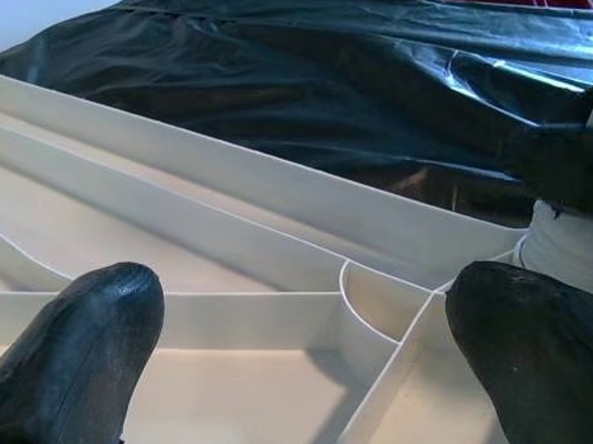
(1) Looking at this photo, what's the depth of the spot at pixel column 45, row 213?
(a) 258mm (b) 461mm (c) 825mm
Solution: (a)
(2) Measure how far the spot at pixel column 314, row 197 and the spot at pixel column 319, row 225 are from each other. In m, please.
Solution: 0.014m
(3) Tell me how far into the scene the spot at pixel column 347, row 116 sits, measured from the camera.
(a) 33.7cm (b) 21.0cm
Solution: (a)
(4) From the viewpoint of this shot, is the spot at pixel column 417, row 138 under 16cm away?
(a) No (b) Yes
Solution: (a)
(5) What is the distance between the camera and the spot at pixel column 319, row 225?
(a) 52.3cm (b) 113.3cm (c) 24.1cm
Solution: (c)
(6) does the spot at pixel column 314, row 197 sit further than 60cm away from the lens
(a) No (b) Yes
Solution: (a)
